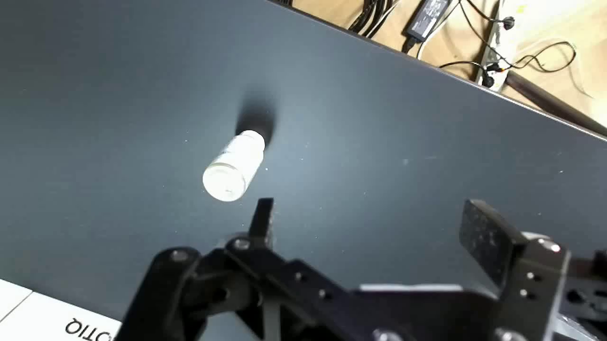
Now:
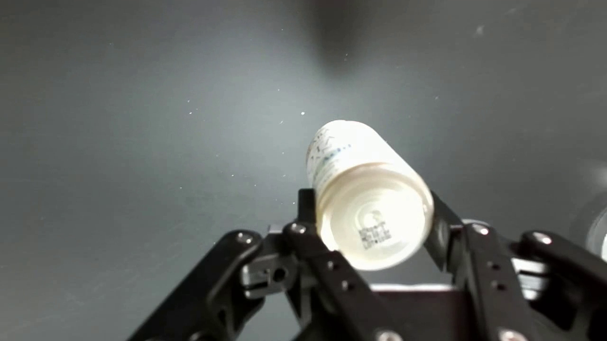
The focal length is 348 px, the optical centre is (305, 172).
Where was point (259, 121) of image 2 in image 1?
hidden
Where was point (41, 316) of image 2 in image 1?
[27, 235]
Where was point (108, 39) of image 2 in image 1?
[142, 74]
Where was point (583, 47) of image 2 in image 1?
[475, 196]
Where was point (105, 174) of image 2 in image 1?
[110, 158]
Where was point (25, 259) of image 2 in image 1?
[30, 193]
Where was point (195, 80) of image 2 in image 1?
[195, 121]
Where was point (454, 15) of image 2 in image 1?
[390, 145]
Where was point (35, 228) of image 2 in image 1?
[45, 175]
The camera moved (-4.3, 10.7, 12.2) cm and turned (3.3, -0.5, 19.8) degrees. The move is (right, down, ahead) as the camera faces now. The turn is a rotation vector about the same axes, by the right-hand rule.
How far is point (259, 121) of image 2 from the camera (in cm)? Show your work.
Match in image 1: hidden, so can't triangulate
Estimated depth ≈ 37.9 cm
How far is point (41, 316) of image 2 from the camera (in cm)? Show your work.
Match in image 1: (27, 235)
Lens distortion: small
Without the rotation = (27, 235) rotated by (-3.3, 0.5, -19.8) degrees = (68, 347)
Disparity in y = 347 - 316 = 31 px
Pixels from centre = 347 - 172 = 175 px
Depth = (focal length × move down - pixels from centre × move ahead) / disparity = (348 × 10.7 - 175 × 12.2) / 31 = (3723.6 - 2135) / 31 = 1588.6 / 31 = 51.2 cm
